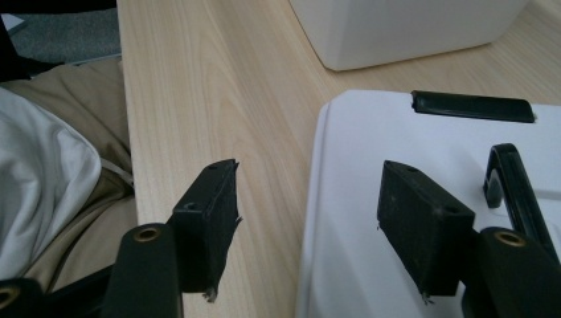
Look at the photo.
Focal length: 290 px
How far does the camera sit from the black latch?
The depth is 17.3 cm.
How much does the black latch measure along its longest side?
Approximately 7.0 cm.
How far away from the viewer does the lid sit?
The camera is 16.8 cm from the lid.
